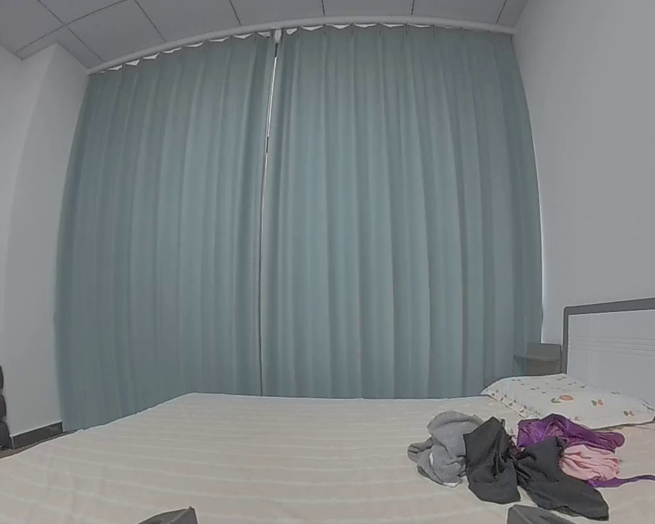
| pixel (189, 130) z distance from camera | 8ft |
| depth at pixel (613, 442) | 2ft |
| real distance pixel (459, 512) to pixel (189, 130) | 8ft |
